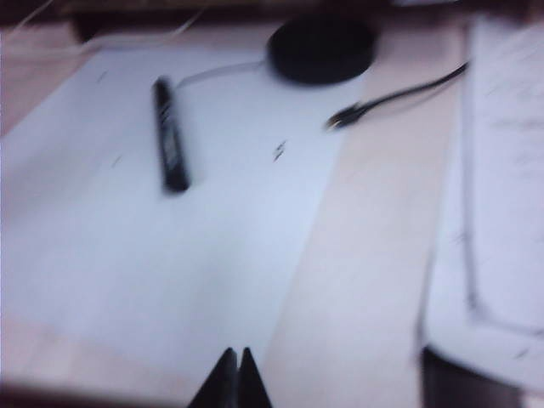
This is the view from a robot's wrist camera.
Looking at this frame, should the TCP go left to align with the marker seen at (171, 137)? Answer: yes
Give me the depth of the marker seen at (171, 137). A rough figure will do. Answer: 11 inches
